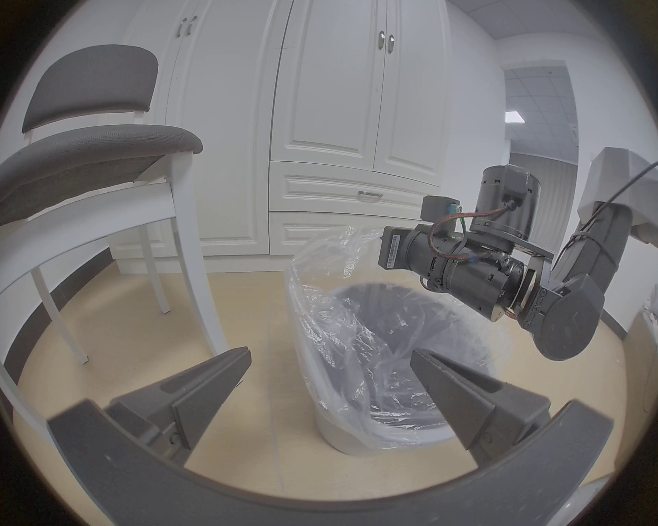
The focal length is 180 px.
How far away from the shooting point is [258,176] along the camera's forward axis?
0.57 meters

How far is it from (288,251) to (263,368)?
0.48 metres

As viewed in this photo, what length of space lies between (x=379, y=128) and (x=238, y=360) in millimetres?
815

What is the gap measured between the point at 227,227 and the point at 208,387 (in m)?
0.69

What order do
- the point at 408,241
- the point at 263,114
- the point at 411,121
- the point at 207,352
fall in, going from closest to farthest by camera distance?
the point at 408,241 < the point at 207,352 < the point at 263,114 < the point at 411,121

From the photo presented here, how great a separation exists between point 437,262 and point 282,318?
461 mm

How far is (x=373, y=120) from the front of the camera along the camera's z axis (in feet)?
1.85

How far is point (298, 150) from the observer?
559 millimetres

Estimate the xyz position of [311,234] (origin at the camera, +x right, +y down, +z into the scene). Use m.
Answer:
(-0.071, -0.122, 0.736)

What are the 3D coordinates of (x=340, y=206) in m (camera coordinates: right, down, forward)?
(0.049, -0.229, 0.689)

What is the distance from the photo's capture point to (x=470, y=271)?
0.14 metres

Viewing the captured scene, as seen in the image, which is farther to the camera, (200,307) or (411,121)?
(411,121)

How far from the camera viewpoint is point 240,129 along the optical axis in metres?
0.48

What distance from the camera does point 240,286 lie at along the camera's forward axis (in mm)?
642

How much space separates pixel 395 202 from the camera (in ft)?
2.43

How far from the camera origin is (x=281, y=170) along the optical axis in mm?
574

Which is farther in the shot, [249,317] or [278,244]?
[278,244]

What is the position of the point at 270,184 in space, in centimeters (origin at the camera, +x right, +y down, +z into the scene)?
(-20.9, -28.6, 59.0)

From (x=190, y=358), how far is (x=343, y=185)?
2.425ft

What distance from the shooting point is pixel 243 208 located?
0.61m

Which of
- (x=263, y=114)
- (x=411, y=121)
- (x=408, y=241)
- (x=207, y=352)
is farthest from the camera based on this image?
(x=411, y=121)

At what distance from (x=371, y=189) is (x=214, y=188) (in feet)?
1.98

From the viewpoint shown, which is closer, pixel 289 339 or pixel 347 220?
pixel 289 339
